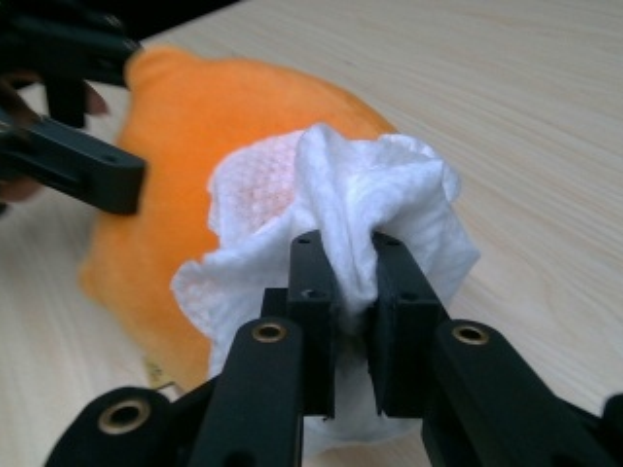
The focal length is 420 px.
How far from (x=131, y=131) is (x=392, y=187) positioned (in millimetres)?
102

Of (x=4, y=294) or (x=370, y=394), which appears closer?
(x=370, y=394)

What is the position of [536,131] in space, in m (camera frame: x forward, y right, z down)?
(0.280, 0.147, -0.067)

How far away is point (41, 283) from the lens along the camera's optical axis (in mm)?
237

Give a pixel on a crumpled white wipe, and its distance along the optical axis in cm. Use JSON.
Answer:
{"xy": [376, 185], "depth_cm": 9.9}

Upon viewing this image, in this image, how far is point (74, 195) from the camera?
0.141 meters

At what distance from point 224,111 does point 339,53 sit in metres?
0.279

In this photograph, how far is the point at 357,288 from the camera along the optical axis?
3.42 inches

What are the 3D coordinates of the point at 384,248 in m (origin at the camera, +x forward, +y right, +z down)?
(0.093, 0.016, 0.003)

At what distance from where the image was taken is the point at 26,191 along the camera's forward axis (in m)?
0.184

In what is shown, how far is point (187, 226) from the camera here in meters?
0.121

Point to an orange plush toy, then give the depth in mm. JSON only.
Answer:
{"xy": [183, 137], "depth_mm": 141}

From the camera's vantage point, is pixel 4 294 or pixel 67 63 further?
pixel 4 294

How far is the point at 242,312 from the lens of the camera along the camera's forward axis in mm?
103

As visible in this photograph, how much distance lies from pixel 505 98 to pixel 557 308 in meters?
0.178

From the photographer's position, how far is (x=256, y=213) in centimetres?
11.0

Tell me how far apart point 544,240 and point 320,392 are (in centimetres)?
18.8

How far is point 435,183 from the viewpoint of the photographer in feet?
0.332

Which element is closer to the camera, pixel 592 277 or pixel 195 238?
pixel 195 238
